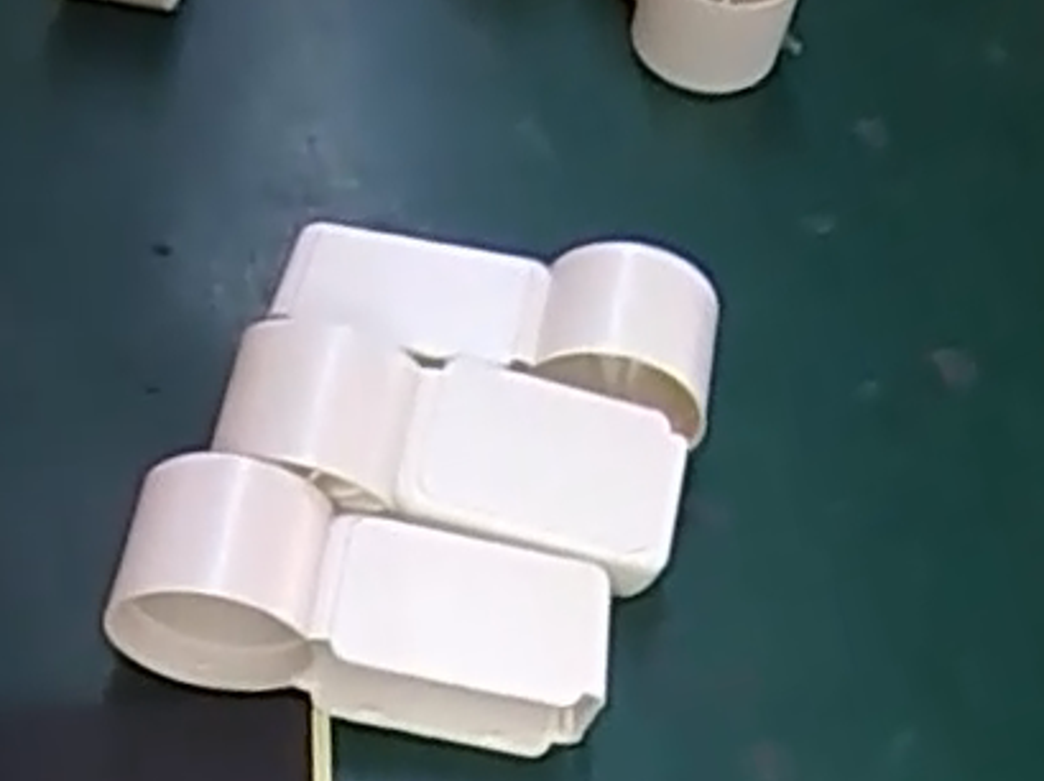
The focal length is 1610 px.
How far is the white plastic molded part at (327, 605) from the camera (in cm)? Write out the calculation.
Opposite edges: (121, 550), (608, 673)
Physical size ≈ 9.6 cm
Size in pixels = √((608 − 121)² + (673 − 550)²) = 502 px
Depth = focal length × physical size / size in pixels = 1610 × 9.6 / 502 = 30.8 cm
